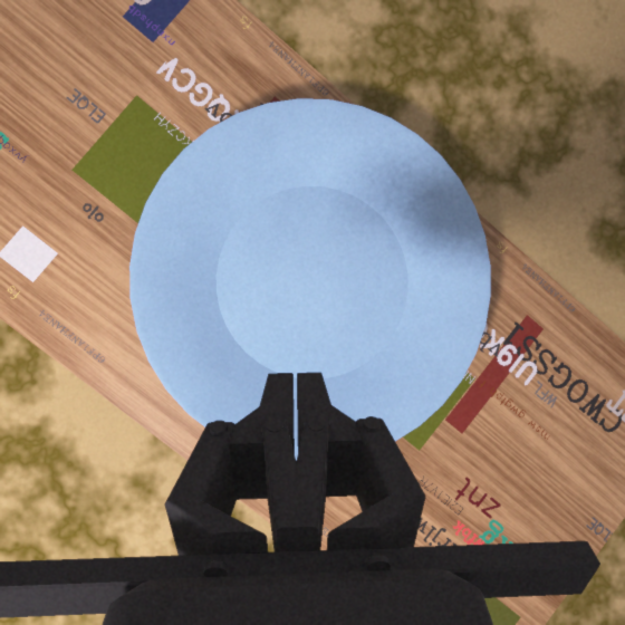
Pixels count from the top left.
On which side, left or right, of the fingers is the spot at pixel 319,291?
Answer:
That's right.
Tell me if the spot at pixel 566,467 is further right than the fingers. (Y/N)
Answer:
Y
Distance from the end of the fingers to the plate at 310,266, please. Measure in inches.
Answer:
roughly 5 inches
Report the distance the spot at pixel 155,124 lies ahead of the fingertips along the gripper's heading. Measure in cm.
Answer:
17 centimetres from the fingertips.
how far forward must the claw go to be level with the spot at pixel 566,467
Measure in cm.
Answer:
7 centimetres or so.
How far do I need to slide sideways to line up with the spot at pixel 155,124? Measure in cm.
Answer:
I'd say 8 centimetres left.
